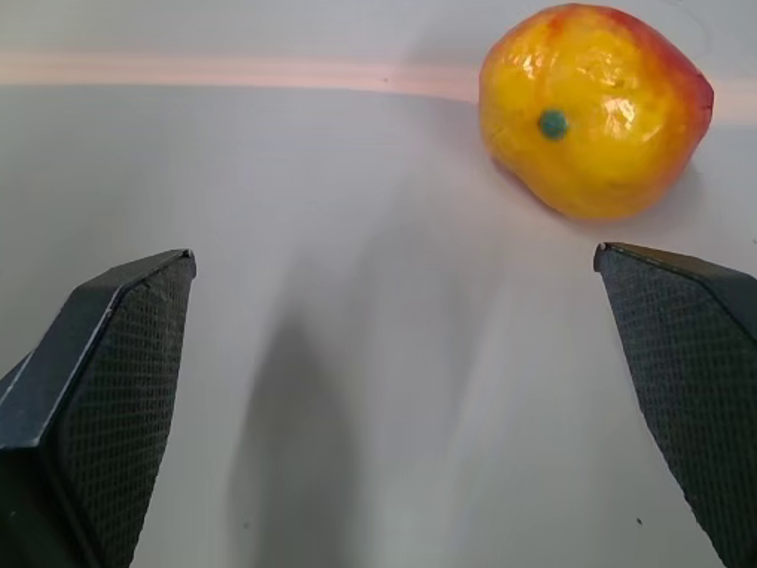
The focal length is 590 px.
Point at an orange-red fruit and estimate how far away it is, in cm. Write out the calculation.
Location: (595, 109)
Endpoints: (504, 35), (674, 181)
Size in pixels = √((674 - 504)² + (181 - 35)²) = 224 px
True size ≈ 5.9 cm
Depth = focal length · true size / size in pixels = 590 · 5.9 / 224 = 15.5 cm
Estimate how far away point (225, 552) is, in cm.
10.6
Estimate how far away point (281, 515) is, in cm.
11.2
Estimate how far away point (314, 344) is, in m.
0.135
